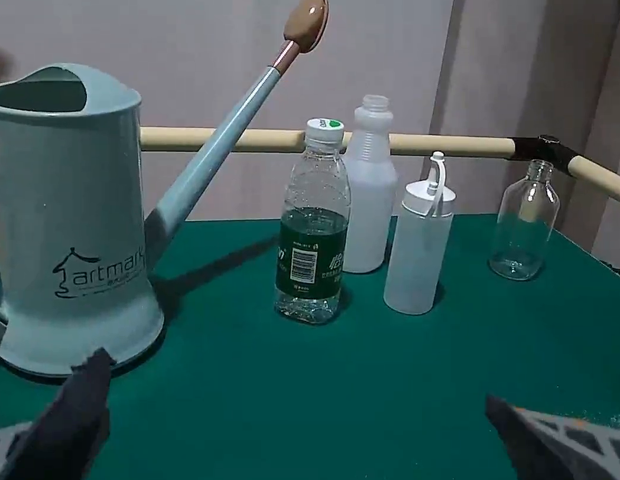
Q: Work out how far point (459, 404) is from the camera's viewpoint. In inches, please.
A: ~18.0 in.
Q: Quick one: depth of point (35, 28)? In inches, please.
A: ~56.3 in.
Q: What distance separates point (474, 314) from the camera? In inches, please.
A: ~23.0 in.
